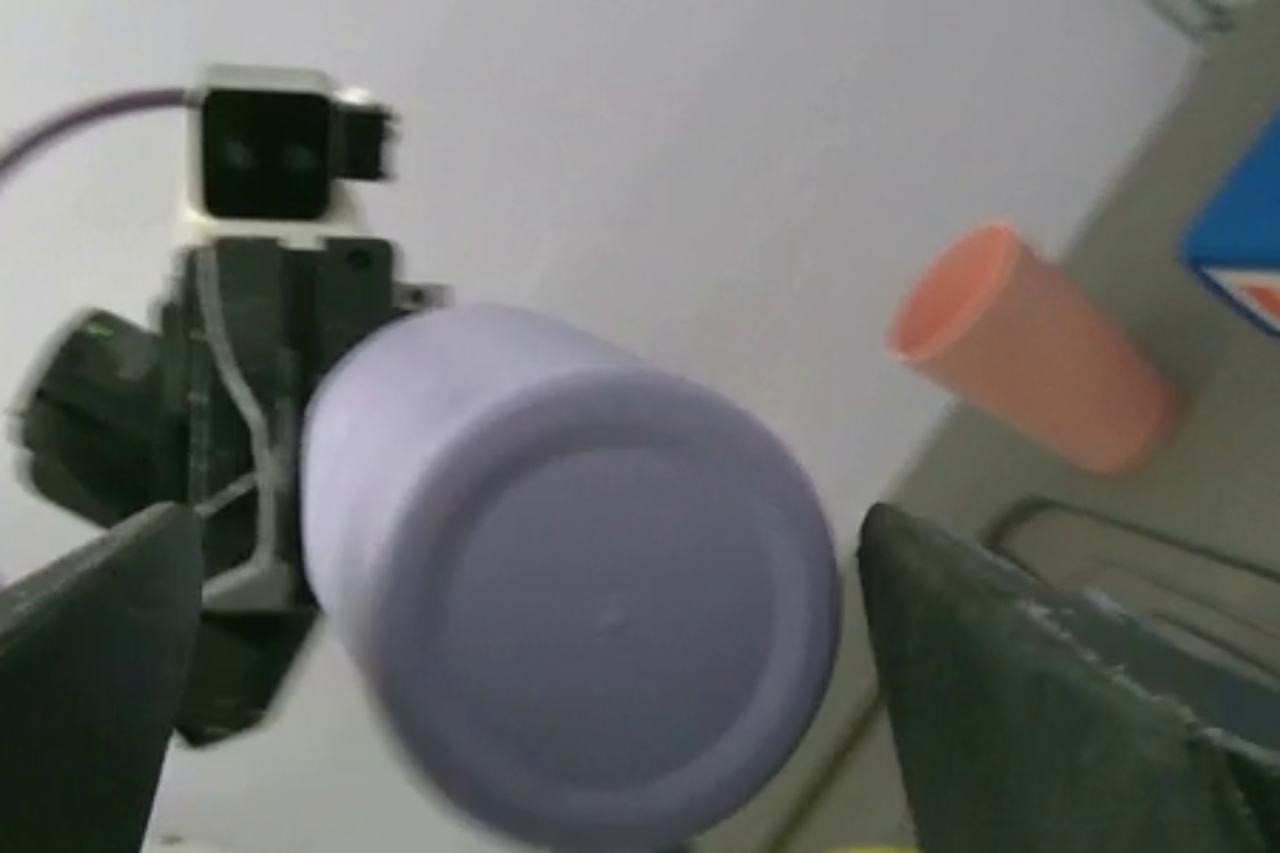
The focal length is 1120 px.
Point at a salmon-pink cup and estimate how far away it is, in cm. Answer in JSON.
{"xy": [994, 322], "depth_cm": 52.9}
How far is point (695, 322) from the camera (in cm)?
83.3
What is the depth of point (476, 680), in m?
0.124
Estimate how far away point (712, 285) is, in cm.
83.0
